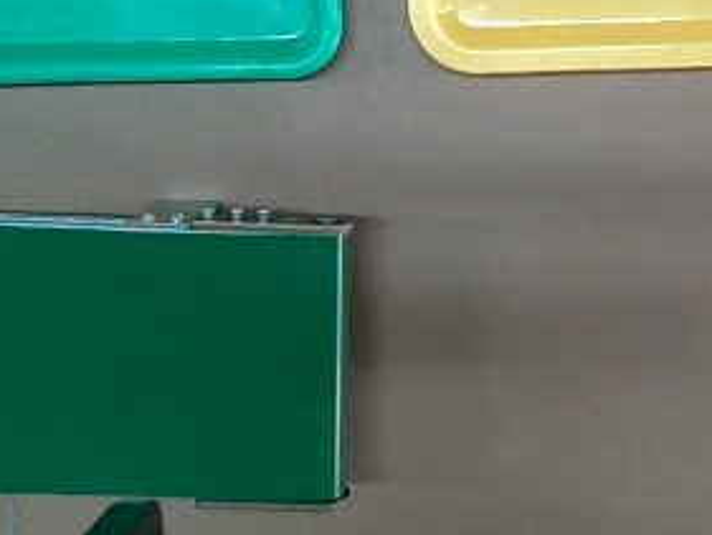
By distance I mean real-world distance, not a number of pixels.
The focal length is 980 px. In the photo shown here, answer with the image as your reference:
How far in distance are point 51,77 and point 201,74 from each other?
82 millimetres

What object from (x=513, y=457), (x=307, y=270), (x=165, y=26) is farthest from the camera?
(x=513, y=457)

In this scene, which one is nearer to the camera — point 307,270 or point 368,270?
point 307,270

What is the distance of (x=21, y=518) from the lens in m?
0.662

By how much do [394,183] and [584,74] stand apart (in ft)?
0.417

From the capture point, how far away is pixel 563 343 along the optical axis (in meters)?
0.587

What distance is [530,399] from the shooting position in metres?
0.598

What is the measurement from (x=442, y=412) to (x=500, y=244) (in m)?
0.110

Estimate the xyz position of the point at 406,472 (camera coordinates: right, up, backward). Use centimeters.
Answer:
(3.3, -12.5, -62.1)

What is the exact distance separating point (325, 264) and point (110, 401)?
137mm

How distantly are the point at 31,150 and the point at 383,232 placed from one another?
20.8 centimetres

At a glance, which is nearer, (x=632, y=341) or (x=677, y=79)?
(x=677, y=79)

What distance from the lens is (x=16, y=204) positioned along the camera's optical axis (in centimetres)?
61.0

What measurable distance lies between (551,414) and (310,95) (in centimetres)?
24.0

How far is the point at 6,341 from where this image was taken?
55.6 cm

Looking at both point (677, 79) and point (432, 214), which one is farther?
point (432, 214)

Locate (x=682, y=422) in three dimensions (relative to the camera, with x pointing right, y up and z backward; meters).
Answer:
(0.201, -0.096, -0.589)

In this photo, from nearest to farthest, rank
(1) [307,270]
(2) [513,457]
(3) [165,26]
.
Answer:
(1) [307,270] → (3) [165,26] → (2) [513,457]

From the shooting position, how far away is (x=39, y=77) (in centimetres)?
56.8

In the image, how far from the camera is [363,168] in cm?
57.6

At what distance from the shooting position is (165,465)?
1.849 feet

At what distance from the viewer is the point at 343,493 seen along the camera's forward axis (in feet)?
1.851

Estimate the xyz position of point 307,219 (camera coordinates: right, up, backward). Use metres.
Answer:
(-0.026, 0.029, -0.589)
